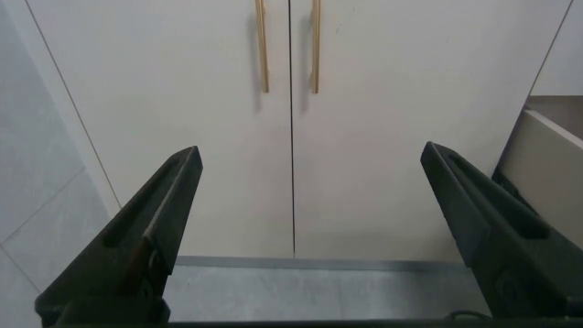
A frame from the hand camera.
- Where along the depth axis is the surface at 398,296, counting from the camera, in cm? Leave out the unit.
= 82.6
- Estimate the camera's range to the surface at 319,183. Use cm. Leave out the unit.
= 63.5
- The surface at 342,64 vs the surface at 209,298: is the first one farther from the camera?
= No
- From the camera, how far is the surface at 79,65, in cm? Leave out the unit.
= 49.6
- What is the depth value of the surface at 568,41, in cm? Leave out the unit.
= 45.9
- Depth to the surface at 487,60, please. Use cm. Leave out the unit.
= 47.8
